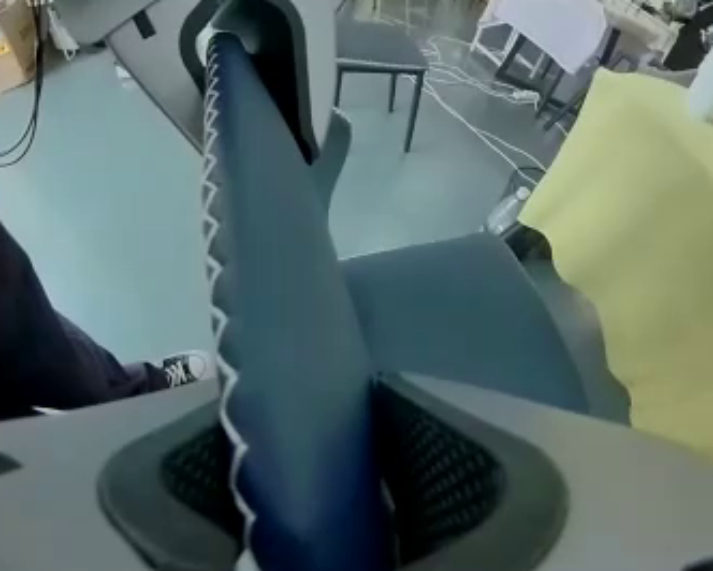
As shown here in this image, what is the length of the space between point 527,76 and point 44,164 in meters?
3.015

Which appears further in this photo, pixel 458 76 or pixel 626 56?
pixel 458 76

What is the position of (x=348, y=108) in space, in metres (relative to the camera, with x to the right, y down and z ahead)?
(-0.032, -0.873, 1.440)

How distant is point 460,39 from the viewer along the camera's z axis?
6.863 feet

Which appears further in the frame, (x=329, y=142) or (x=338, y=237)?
(x=338, y=237)

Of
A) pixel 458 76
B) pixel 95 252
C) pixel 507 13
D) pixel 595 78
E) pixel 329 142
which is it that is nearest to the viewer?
pixel 329 142

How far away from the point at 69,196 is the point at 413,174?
1.436 m

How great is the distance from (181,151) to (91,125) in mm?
582

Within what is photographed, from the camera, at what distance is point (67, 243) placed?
3.014ft

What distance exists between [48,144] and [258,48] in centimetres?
176.8

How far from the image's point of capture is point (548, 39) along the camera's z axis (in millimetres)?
1259

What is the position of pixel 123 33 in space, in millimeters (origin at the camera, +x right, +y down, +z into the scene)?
(-101, -103, 91)

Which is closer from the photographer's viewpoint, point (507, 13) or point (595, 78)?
point (595, 78)

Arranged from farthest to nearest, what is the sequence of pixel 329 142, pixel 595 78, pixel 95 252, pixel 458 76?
1. pixel 458 76
2. pixel 95 252
3. pixel 595 78
4. pixel 329 142

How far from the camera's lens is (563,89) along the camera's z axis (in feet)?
5.774

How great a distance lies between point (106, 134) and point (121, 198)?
0.458 meters

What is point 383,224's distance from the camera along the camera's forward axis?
1.162 metres

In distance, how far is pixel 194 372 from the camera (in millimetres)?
799

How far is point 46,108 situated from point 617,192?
2436 mm

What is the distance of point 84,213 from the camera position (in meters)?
0.976

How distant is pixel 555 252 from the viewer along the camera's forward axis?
0.706 m

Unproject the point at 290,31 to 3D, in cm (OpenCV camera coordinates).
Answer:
(-3.1, -12.0, 12.1)

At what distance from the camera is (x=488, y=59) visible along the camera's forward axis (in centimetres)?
199.0
